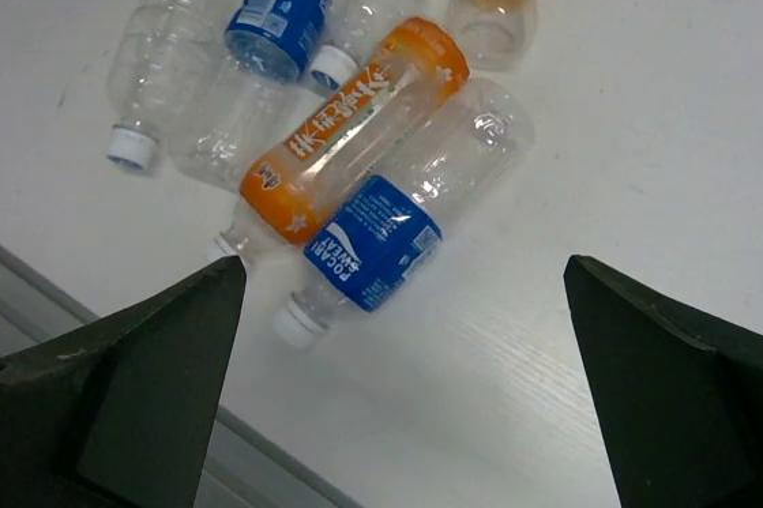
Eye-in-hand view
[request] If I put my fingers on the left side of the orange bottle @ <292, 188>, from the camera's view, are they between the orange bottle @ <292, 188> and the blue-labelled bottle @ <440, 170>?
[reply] no
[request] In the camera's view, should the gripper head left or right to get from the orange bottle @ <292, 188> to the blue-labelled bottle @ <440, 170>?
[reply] right
